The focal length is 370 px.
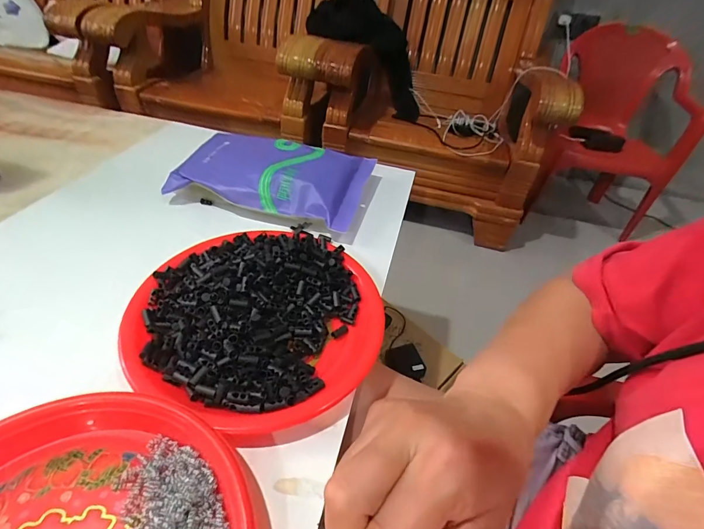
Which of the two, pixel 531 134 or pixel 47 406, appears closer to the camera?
pixel 47 406

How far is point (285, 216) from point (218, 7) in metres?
1.397

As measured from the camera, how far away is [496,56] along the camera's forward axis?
5.063ft

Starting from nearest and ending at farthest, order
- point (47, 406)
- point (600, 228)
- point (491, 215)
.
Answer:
1. point (47, 406)
2. point (491, 215)
3. point (600, 228)

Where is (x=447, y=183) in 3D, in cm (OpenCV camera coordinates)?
(33.6, -28.5, 129.6)

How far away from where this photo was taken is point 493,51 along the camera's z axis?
150.6 cm

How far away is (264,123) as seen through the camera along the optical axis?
1.268 meters

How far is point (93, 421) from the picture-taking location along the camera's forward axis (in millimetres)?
305

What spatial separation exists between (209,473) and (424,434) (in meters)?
0.203

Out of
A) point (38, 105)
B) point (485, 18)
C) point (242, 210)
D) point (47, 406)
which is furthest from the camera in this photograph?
point (485, 18)

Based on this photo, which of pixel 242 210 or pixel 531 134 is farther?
pixel 531 134

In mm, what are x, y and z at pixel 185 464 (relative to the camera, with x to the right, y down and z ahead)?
(-129, 155, 285)

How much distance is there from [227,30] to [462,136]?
1087 millimetres

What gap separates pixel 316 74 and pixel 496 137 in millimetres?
661

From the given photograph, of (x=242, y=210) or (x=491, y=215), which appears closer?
(x=242, y=210)

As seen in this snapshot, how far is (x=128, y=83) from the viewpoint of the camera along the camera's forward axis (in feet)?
4.124

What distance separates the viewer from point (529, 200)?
1.305 metres

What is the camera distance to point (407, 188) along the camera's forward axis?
27.19 inches

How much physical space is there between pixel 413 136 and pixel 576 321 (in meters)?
1.123

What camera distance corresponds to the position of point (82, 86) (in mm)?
1338

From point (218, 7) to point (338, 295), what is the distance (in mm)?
1562

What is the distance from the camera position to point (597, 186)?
1.724 m

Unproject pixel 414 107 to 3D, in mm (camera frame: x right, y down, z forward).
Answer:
(267, -673, 1579)
